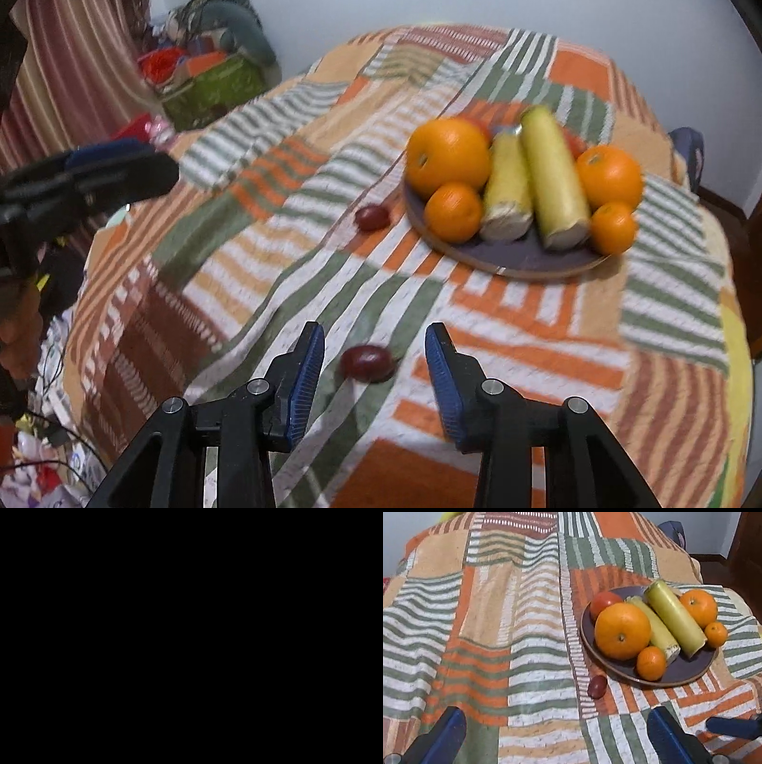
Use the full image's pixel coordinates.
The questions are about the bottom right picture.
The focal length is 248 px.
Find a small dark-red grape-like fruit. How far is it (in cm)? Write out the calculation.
Location: (596, 686)
Opposite edges: (594, 699), (600, 674)
Size in pixels = sqrt((600 - 594)^2 + (699 - 674)^2) = 26 px
True size: about 2.9 cm
Depth = focal length * true size / size in pixels = 248 * 2.9 / 26 = 27.7 cm
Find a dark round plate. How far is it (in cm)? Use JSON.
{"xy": [677, 670], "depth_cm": 27.7}
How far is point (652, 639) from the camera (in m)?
0.286
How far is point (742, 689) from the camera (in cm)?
24.1
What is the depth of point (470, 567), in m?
0.423
